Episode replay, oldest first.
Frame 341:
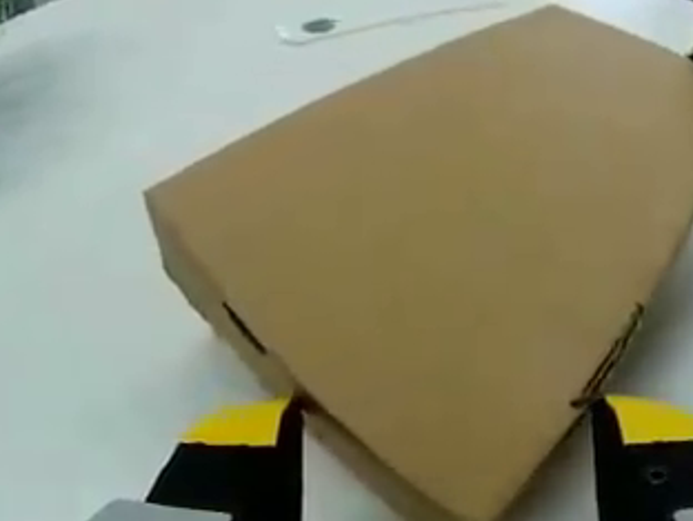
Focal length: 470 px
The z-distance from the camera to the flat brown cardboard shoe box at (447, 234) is 0.135 meters.
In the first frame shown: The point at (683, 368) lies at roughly 0.189 meters from the camera.
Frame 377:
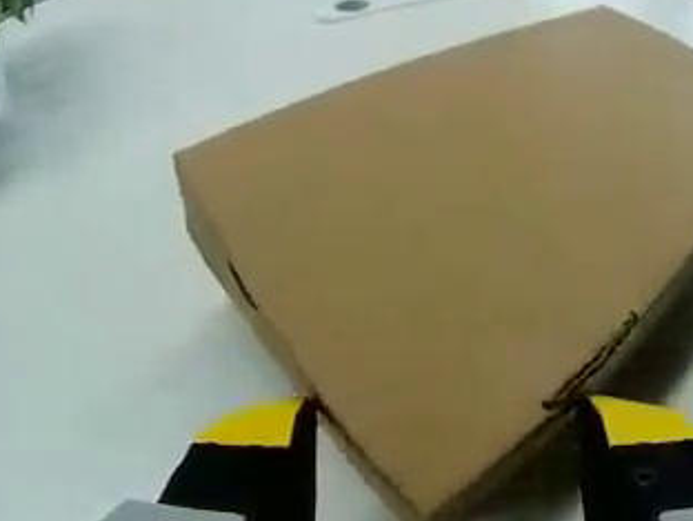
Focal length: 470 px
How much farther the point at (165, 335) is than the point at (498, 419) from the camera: 0.134 meters.
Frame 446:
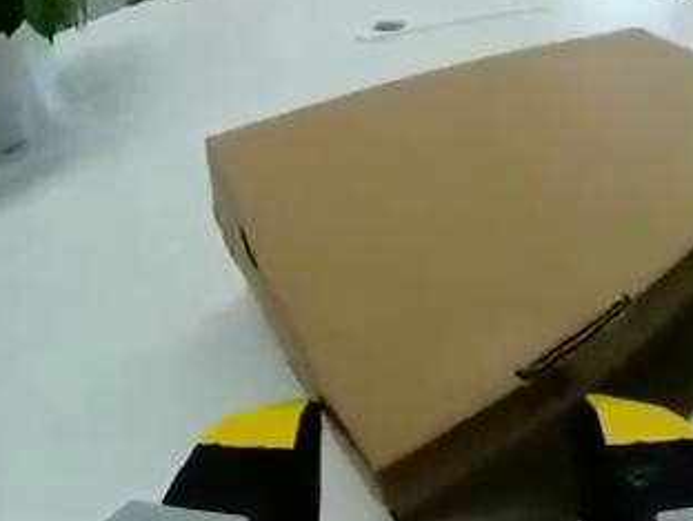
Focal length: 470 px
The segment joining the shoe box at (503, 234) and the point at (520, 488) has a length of 0.109 meters.
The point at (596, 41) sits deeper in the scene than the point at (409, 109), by 0.042 meters.
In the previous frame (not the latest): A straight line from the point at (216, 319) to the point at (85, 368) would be 0.083 meters long.
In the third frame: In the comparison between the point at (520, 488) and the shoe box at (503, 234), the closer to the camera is the shoe box at (503, 234).
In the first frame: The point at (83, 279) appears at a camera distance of 0.260 meters.
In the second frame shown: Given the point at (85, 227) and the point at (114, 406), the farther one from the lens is the point at (85, 227).
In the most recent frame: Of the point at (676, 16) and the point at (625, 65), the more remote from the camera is the point at (676, 16).
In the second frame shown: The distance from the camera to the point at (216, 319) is 0.238 meters.
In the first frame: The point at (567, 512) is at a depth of 0.158 meters.
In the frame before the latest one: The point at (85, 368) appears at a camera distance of 0.222 meters.
